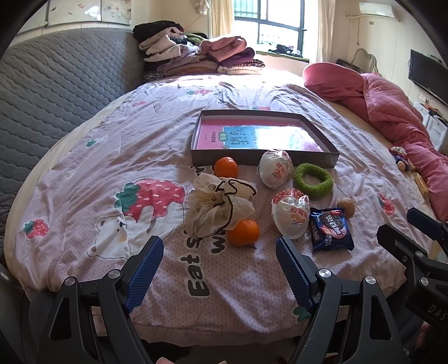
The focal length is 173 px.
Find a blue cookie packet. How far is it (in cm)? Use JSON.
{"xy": [330, 230], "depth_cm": 18.8}
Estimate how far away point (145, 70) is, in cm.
107.9
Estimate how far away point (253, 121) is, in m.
0.455
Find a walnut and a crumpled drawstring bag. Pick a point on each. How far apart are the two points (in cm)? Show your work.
Walnut: pixel (346, 207), depth ~ 21.4 cm
Crumpled drawstring bag: pixel (221, 207), depth ~ 18.6 cm
Difference across the image ~ 19.2 cm
Depth difference = 21.4 - 18.6 = 2.8 cm
Distance = sqrt(difference across the image**2 + depth difference**2) = sqrt(19.2**2 + 2.8**2) = 19.4 cm
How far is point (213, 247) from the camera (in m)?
0.199
